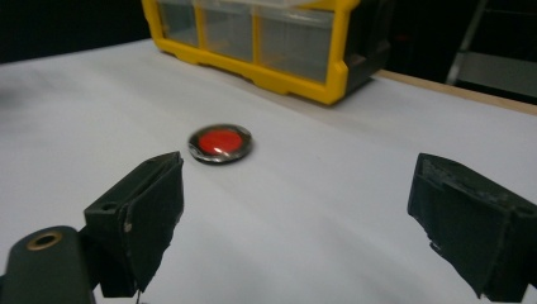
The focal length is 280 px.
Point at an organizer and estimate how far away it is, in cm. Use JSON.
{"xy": [308, 48], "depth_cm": 32.2}
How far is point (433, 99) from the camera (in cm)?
35.9
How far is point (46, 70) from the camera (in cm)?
44.3
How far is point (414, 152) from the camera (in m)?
0.260
